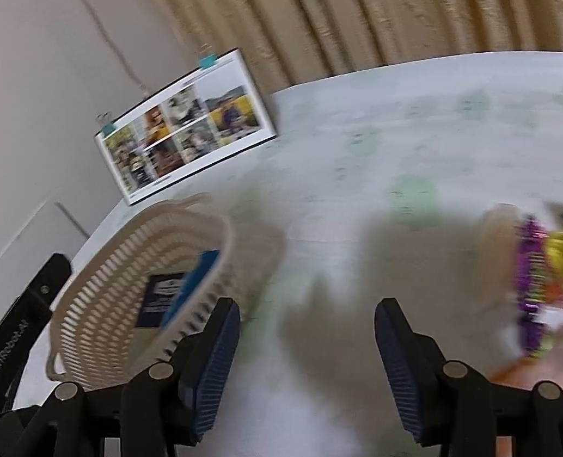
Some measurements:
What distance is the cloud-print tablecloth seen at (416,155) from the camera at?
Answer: Approx. 29.4 centimeters
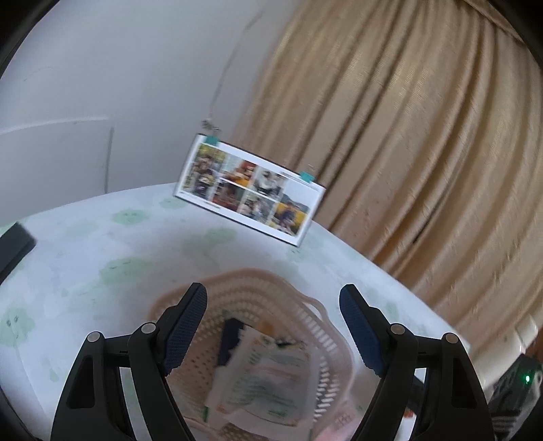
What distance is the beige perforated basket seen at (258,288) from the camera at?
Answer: Approx. 23.0 centimeters
